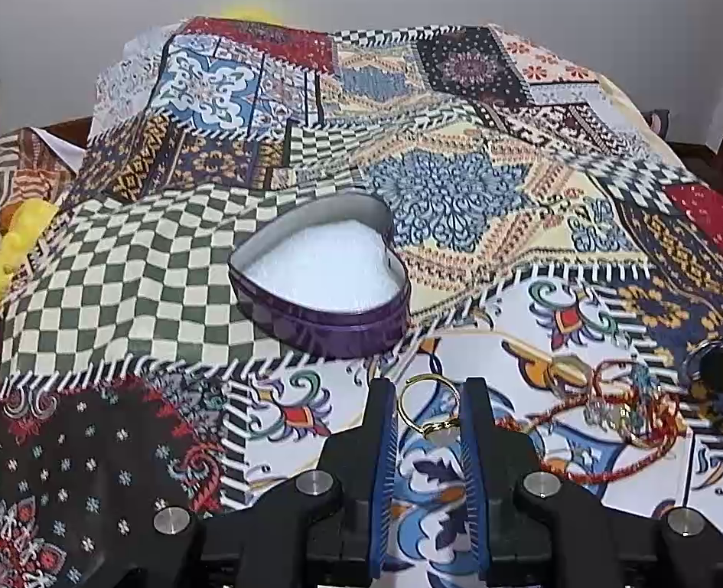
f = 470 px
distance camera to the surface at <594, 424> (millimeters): 167
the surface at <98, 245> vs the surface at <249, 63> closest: surface at <98, 245>
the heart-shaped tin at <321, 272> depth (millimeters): 261
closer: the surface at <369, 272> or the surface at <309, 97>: surface at <369, 272>
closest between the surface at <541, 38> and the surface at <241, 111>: surface at <241, 111>
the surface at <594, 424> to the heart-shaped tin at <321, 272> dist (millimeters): 162
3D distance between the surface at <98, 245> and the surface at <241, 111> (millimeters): 275
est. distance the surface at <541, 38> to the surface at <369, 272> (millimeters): 1543
